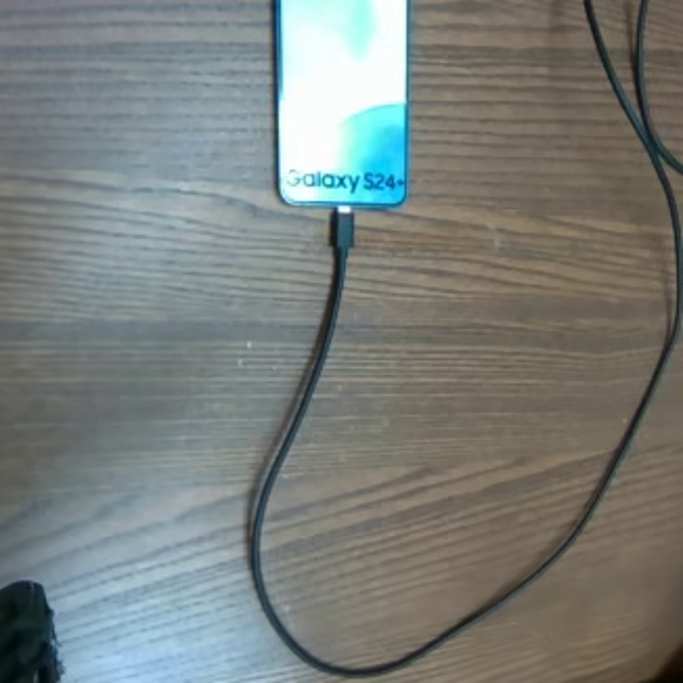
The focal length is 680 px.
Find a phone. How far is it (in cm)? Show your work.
Pixel: (342, 34)
Opposite edges: (279, 103), (407, 103)
Apparent size = 407 - 279 = 128 px
Actual size ~ 7.3 cm
Distance = focal length * actual size / apparent size = 680 * 7.3 / 128 = 38.8 cm
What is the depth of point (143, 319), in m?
0.351
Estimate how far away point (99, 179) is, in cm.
33.2
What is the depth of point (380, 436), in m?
0.421
